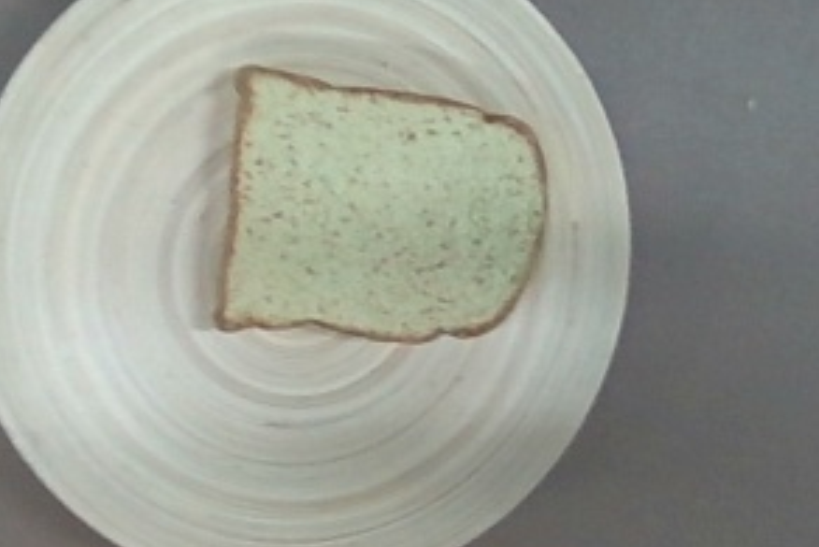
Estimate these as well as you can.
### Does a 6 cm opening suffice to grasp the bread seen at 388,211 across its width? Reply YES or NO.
NO.

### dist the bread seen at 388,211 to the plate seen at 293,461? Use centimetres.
Approximately 12.8 cm.

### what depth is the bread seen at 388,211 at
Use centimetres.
Approximately 48.8 cm.

